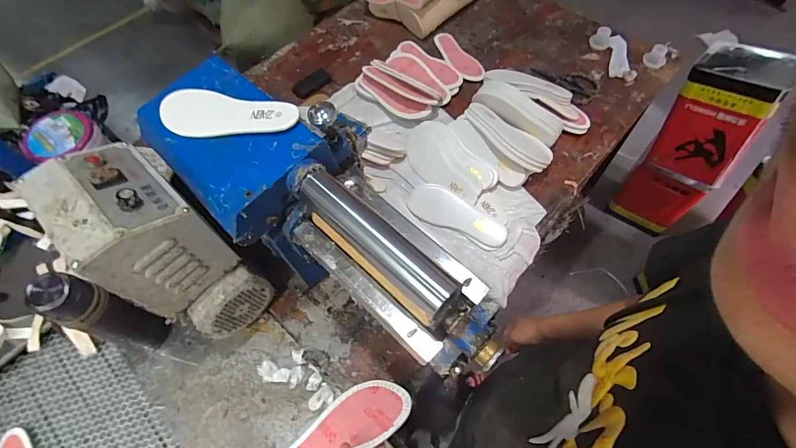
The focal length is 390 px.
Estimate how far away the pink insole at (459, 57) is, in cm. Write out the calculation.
Endpoints: (435, 35), (481, 80)
Real size ≈ 18.0 cm
Size in the image = √((481 − 435)² + (80 − 35)²) = 64 px
Distance = focal length × real size / size in the image = 390 × 18.0 / 64 = 109.7 cm
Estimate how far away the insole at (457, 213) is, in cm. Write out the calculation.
Endpoints: (409, 194), (507, 236)
Real size ≈ 22.7 cm
Size in the image = √((507 − 409)² + (236 − 194)²) = 107 px
Distance = focal length × real size / size in the image = 390 × 22.7 / 107 = 82.7 cm
